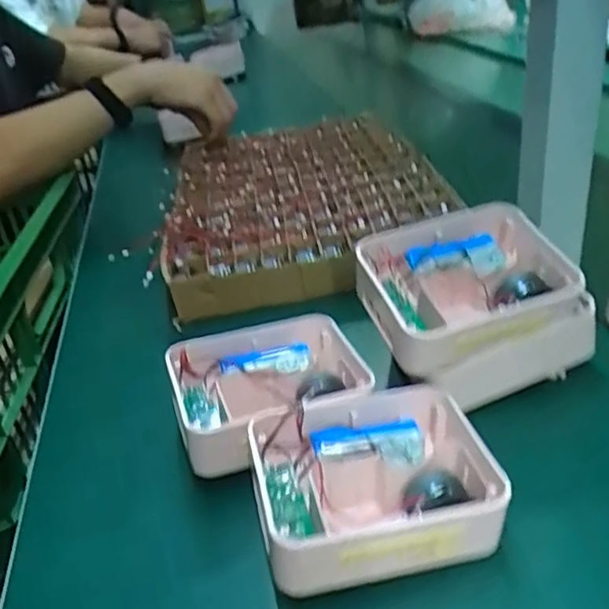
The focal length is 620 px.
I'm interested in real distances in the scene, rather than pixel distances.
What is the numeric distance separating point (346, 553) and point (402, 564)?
0.109 feet

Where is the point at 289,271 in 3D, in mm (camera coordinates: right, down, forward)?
(-13, -28, 536)

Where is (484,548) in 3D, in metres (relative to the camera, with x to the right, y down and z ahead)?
(0.094, 0.128, 0.326)

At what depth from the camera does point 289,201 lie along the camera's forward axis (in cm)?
64.5

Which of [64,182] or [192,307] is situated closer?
[192,307]

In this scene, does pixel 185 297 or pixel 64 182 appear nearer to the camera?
pixel 185 297

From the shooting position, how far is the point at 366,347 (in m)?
0.516

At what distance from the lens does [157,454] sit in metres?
0.522

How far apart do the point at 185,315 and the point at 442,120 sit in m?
0.982

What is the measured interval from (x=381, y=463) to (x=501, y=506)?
64mm

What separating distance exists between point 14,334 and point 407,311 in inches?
15.23

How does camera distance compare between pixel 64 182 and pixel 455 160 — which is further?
pixel 455 160

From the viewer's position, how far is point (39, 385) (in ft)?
1.977

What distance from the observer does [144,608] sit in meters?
0.581

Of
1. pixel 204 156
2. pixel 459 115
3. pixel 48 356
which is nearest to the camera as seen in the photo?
pixel 48 356

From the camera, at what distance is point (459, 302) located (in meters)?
0.413

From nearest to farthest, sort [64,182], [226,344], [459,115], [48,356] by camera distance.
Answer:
[226,344] < [48,356] < [64,182] < [459,115]

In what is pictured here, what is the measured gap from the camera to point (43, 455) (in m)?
0.518

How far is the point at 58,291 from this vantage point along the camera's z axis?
0.675 m

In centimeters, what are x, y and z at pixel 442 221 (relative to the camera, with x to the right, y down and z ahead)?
(9.7, -5.9, 43.8)

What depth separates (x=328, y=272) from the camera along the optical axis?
0.548 m

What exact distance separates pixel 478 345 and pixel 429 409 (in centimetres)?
5.1

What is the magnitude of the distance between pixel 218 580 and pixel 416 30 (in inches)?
52.70
